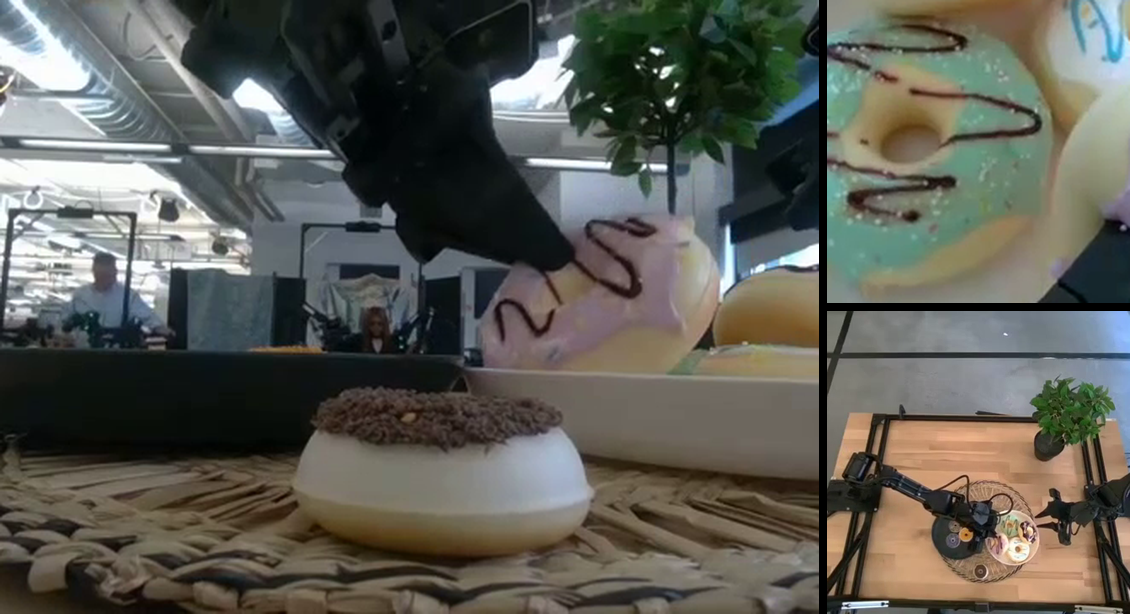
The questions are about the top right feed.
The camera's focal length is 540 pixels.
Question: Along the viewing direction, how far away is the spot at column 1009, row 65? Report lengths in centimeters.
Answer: 16.4 cm

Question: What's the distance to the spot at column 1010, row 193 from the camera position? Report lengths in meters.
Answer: 0.147 m

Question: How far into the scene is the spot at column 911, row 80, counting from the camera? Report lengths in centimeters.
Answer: 16.3 cm

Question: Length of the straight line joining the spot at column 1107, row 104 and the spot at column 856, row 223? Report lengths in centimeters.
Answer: 7.1 cm

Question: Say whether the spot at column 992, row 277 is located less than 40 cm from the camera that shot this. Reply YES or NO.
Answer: YES

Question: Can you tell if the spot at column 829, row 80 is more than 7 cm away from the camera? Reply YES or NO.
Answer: YES

